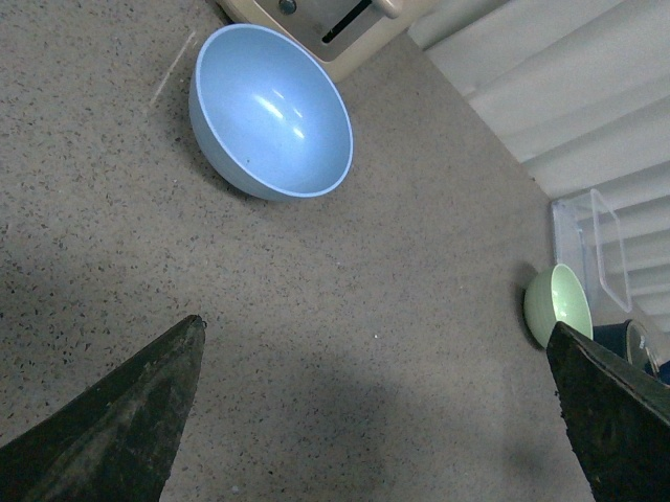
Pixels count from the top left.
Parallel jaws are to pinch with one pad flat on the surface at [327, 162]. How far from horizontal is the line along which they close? Around 24 degrees.
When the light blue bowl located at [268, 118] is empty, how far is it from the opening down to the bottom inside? Around 5.3 cm.
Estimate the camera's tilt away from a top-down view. Around 45 degrees.
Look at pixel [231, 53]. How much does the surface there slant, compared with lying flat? Around 67 degrees.
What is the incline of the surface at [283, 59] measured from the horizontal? Around 70 degrees.
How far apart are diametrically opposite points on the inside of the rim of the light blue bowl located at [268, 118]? Around 13.1 cm.
